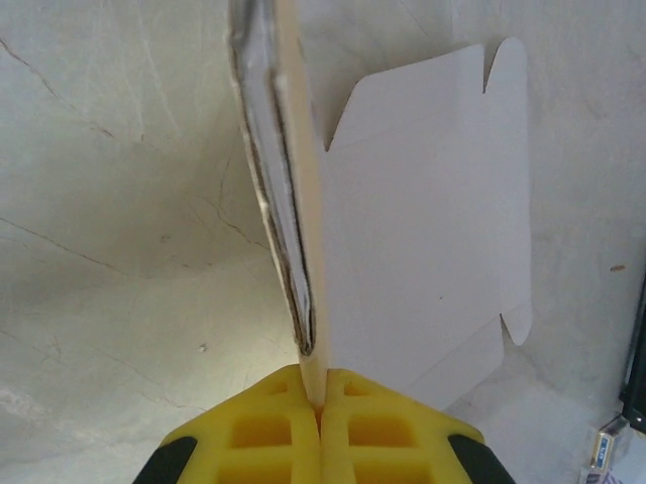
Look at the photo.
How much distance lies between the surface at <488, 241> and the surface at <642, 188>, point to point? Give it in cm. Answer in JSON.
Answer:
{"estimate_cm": 31.8}
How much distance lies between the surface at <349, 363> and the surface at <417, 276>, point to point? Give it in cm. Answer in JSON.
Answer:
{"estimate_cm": 7.7}
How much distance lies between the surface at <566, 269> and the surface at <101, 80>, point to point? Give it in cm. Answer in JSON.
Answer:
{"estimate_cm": 44.3}
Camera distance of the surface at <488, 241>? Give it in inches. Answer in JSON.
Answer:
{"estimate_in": 12.6}
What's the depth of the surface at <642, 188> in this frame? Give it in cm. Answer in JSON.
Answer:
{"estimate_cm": 48.5}
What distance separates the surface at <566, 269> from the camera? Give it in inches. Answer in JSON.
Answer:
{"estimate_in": 16.3}
